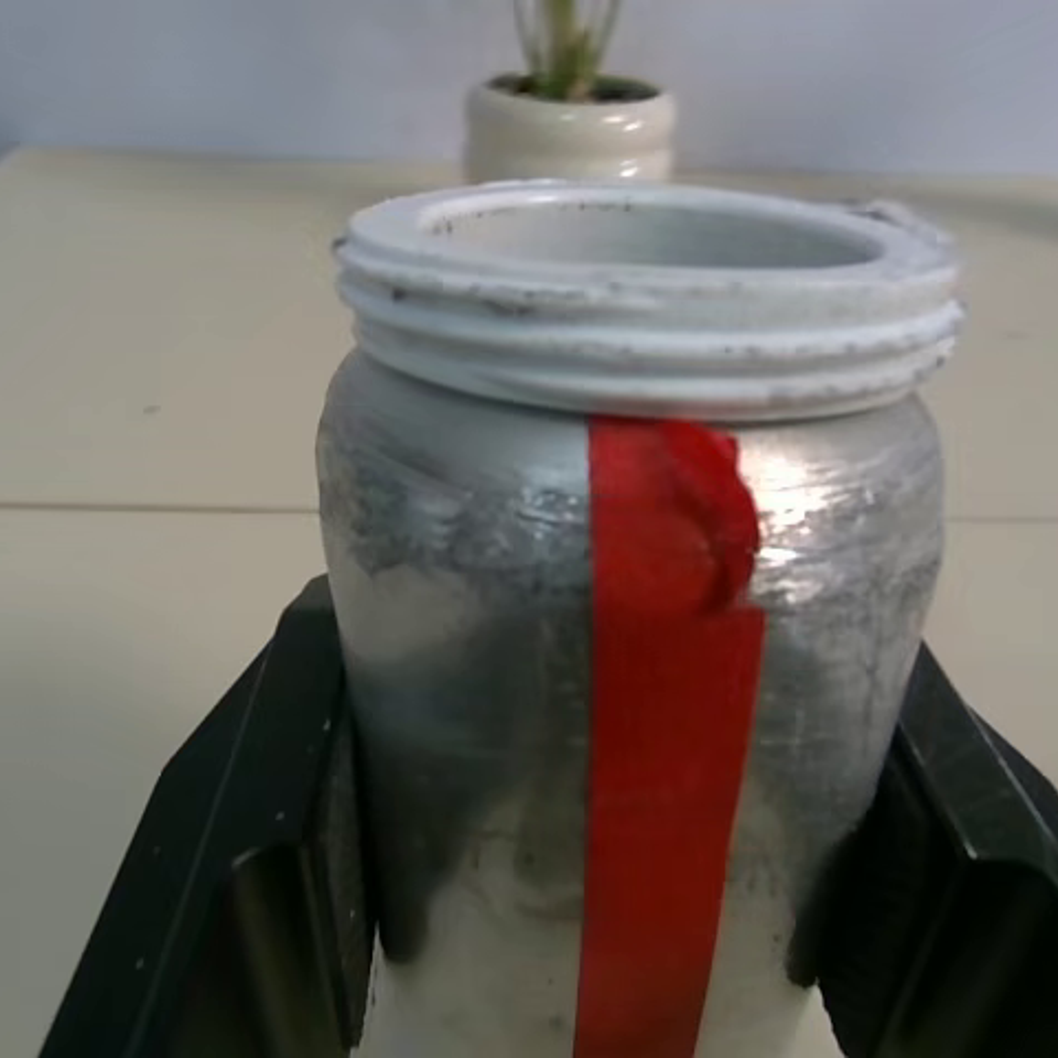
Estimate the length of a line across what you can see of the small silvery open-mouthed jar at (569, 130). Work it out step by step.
Actual size ≈ 10.1 cm
Edges: (468, 130), (673, 130)
Size in the image = 673 - 468 = 205 px
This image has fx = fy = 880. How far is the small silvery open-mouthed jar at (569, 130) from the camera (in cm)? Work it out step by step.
Depth = focal length · actual size / size in the image = 880 · 10.1 / 205 = 43.4 cm
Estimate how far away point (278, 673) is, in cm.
6.9
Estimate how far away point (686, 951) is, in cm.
6.3
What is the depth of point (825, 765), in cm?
5.9
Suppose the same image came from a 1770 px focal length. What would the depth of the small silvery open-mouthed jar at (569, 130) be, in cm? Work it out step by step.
Depth = focal length · actual size / size in the image = 1770 · 10.1 / 205 = 87.2 cm
